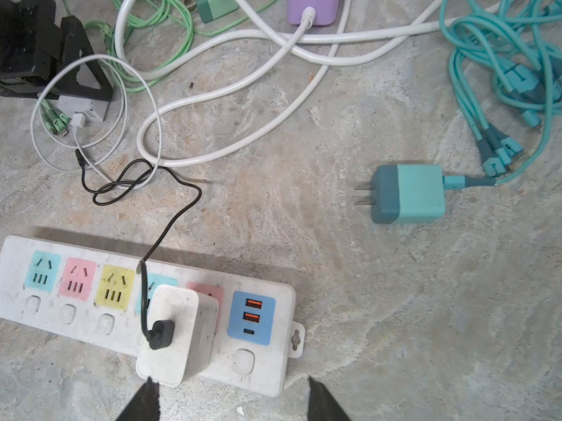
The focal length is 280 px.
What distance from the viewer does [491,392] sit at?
0.22m

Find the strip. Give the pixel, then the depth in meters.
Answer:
(1, 291), 0.223 meters

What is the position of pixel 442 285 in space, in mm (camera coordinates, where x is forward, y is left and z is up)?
(240, -124, -57)

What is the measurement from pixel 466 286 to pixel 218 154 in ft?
0.78

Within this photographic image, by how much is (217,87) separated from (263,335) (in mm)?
251

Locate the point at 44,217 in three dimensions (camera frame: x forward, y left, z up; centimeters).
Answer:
(28.0, 27.5, -0.5)

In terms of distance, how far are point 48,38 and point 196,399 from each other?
0.32 m

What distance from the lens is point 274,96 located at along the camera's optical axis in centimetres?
30.6

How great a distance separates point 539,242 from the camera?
9.73 inches

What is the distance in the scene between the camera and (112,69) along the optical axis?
0.32 m

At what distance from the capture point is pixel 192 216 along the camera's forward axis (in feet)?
0.89

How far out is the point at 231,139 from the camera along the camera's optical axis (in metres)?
0.29

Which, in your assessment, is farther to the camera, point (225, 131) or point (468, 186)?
point (225, 131)

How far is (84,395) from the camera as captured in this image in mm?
219

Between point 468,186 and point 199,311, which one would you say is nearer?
point 199,311

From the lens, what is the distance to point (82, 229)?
0.27 metres

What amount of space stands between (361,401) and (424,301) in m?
0.09
